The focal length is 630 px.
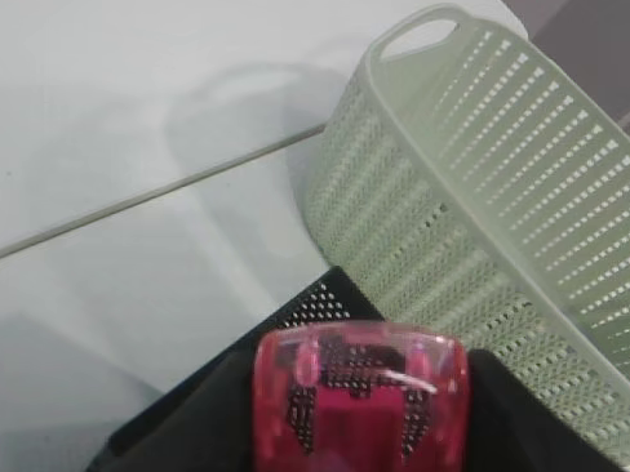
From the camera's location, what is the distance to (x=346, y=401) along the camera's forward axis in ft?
0.325

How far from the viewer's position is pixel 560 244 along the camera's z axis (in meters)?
0.366

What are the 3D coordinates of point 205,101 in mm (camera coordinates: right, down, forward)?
(-57, -70, 334)

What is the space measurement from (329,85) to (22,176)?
0.194m

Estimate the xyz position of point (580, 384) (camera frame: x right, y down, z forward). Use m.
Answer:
(0.096, 0.054, 0.226)

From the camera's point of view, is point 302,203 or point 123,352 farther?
point 302,203

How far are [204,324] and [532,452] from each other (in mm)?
193

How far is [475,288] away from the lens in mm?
237

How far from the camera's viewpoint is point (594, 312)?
0.360 metres

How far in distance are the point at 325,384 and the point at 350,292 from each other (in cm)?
6.3

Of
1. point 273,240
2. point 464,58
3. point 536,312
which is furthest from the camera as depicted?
point 464,58

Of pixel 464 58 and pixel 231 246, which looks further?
pixel 464 58

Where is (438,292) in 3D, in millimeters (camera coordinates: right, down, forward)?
(49, 23, 252)

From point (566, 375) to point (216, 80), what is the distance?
231 millimetres

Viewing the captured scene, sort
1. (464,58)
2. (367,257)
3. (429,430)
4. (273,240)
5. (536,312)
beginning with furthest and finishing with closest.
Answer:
(464,58), (273,240), (367,257), (536,312), (429,430)

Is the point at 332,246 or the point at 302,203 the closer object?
the point at 332,246

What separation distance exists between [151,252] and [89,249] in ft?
0.079

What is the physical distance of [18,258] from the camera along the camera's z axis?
0.240 m

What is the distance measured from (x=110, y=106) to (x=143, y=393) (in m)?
0.140

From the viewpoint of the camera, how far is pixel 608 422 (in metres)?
0.227

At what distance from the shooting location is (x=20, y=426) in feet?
0.689

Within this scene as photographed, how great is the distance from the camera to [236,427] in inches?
3.72

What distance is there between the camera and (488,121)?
366 millimetres
